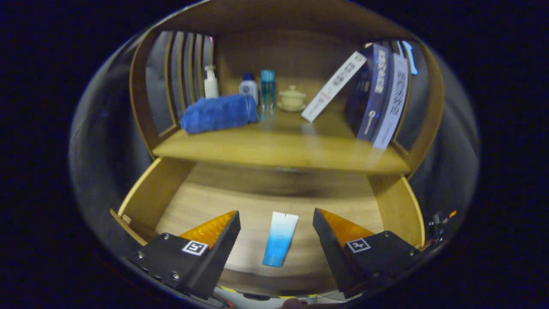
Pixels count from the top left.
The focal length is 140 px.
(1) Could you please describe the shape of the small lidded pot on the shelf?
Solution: Round, with a domed lid
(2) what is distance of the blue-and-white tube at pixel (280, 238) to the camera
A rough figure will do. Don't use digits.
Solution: seven inches
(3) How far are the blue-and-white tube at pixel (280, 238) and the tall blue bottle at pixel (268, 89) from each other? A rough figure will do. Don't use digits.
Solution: sixteen inches
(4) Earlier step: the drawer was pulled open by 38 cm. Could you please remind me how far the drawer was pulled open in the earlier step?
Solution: The drawer was pulled open by 38 cm.
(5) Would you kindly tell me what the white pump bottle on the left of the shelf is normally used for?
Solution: Dispensing liquid, such as soap or lotion
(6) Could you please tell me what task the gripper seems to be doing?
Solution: It seems to be picking up or placing a tube in the open drawer.
